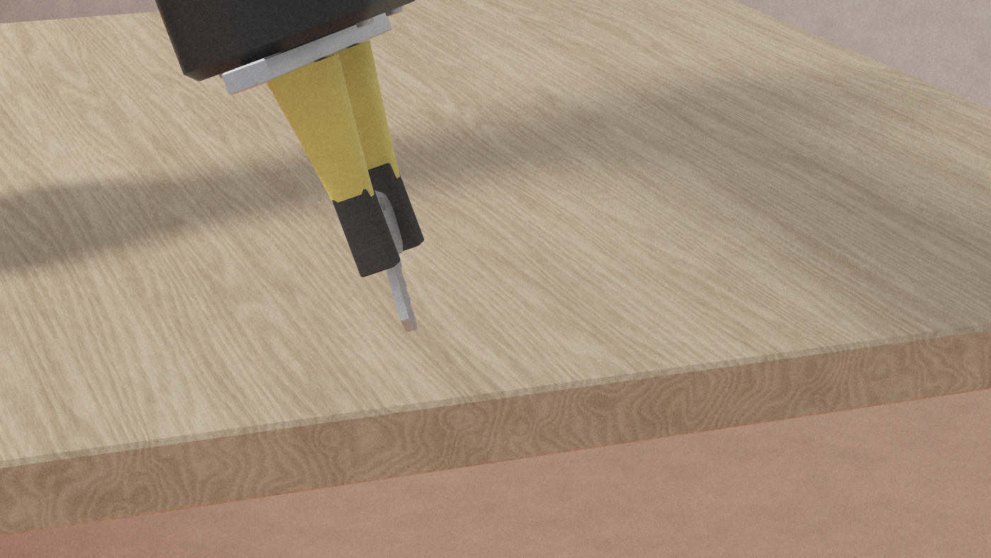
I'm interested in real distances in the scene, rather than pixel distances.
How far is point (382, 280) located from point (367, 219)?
36.5 cm

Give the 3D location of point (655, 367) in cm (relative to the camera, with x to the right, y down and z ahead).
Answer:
(6.3, 3.5, 87.3)

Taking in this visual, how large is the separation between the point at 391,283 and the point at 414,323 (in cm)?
1.3

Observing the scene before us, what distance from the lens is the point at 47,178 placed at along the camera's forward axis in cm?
114.0

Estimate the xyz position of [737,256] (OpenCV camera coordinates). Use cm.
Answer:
(11.0, -1.0, 100.7)

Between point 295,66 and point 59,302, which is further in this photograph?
point 59,302

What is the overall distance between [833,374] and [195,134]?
1.506ft

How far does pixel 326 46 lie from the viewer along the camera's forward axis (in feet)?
2.027

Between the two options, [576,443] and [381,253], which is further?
[576,443]

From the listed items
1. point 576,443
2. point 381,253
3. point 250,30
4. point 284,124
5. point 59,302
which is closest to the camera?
point 250,30

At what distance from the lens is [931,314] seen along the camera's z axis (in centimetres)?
93.1

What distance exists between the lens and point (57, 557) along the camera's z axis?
2593 mm

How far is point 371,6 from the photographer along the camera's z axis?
1.945 feet

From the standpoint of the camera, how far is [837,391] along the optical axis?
2.955 ft

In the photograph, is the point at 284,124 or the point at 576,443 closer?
the point at 576,443

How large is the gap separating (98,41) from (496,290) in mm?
575

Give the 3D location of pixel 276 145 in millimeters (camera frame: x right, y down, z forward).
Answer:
(-118, -72, 1199)

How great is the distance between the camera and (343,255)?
101.4 centimetres

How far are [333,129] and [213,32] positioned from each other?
48 mm

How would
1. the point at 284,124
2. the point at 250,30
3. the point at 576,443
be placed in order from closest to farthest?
the point at 250,30 < the point at 576,443 < the point at 284,124

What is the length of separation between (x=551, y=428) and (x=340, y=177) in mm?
269

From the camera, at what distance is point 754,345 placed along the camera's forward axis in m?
0.897

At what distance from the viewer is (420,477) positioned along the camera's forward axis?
2805mm
